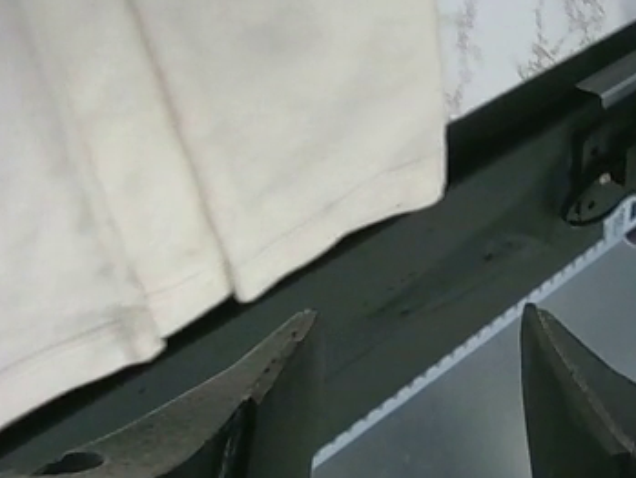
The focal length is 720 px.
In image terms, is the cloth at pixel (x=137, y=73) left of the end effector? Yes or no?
yes

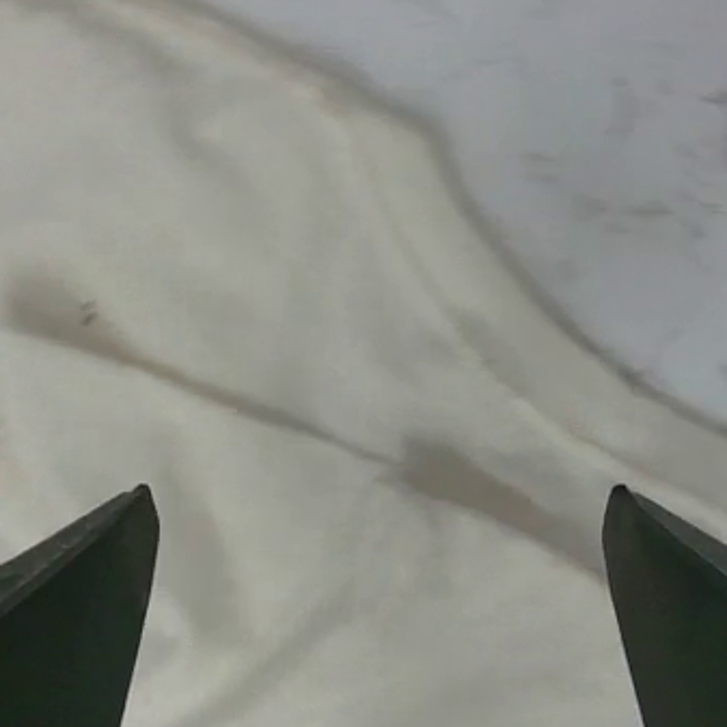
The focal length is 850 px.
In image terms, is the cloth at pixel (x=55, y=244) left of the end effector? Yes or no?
yes

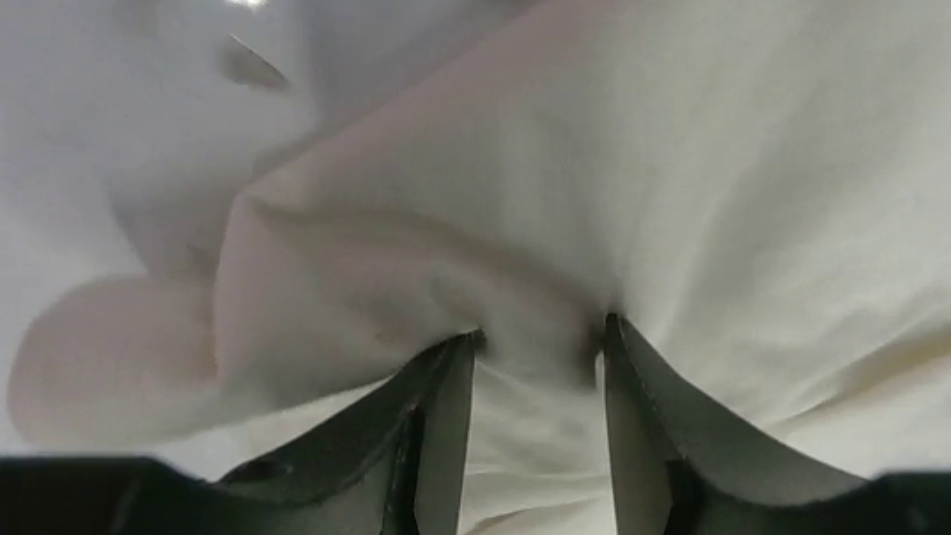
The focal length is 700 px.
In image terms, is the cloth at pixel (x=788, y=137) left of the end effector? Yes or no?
no

